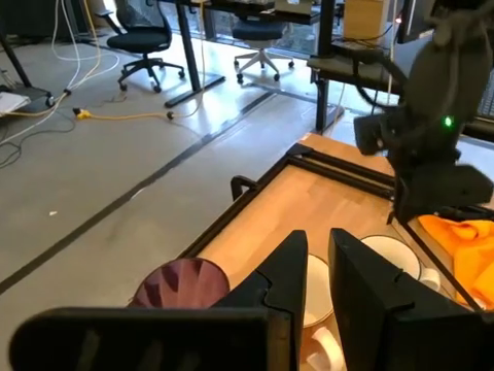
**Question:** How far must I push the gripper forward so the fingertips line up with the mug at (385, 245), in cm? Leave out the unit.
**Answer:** 27.6

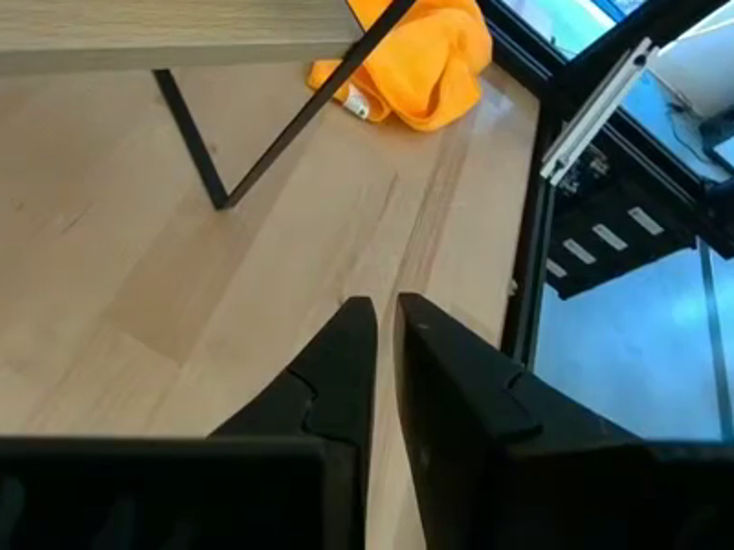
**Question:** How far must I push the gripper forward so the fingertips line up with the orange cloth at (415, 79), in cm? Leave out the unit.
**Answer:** 36.7

